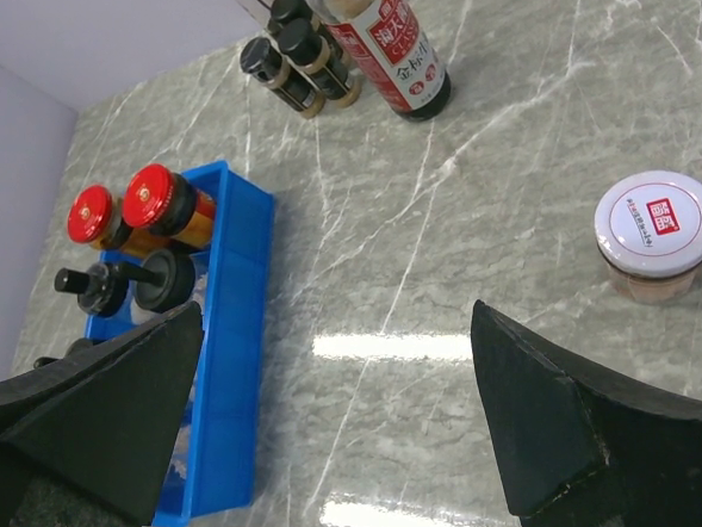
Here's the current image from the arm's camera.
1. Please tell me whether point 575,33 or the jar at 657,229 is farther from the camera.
Point 575,33
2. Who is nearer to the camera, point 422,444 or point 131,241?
Point 422,444
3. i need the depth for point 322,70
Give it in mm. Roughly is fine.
~486 millimeters
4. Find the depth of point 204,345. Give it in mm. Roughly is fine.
~429 millimeters
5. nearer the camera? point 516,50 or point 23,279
Point 516,50
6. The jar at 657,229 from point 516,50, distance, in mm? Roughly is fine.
~262 millimeters
